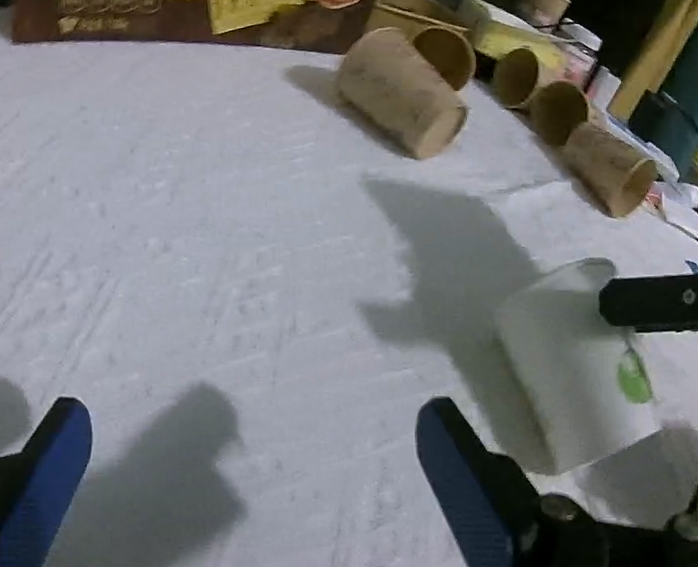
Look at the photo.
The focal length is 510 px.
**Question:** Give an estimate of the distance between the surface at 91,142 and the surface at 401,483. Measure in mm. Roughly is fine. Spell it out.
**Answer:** two hundred thirty-four millimetres

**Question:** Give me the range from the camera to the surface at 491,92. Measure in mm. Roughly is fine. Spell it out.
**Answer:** five hundred sixty-eight millimetres

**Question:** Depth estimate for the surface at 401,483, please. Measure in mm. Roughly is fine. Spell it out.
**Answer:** one hundred eighty-seven millimetres

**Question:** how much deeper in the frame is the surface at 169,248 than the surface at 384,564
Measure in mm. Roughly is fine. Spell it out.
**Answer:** fifty-seven millimetres

